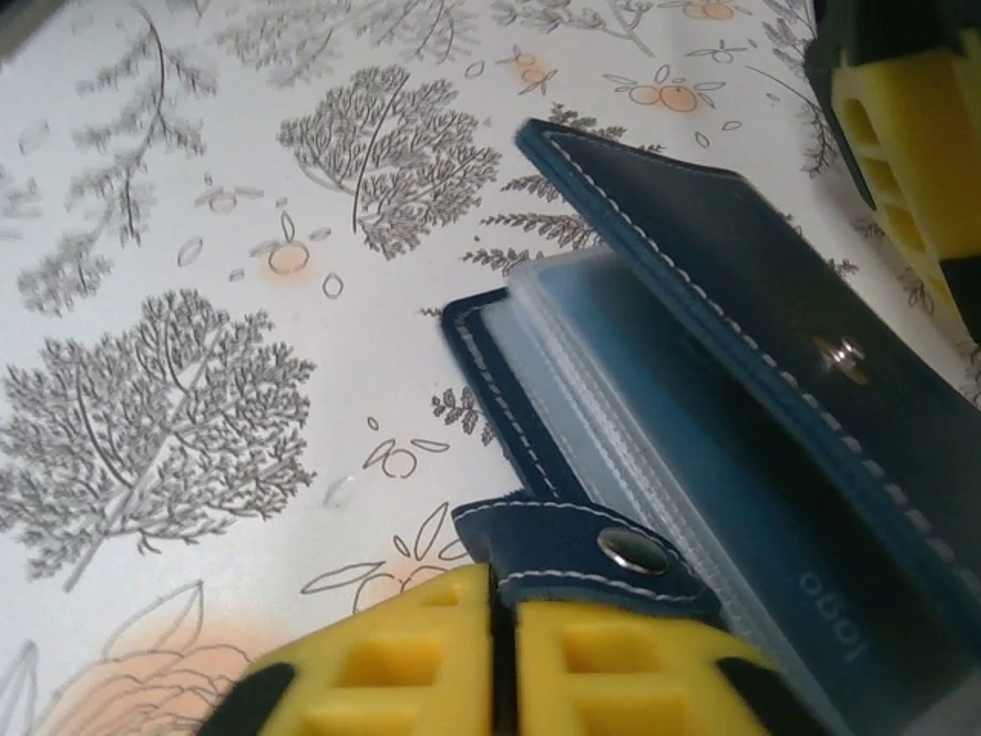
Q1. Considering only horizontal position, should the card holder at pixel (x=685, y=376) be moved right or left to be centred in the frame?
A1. left

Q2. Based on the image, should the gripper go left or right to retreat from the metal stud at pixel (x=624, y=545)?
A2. left

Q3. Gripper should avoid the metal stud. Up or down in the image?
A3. down

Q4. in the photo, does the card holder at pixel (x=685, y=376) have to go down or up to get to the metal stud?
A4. down

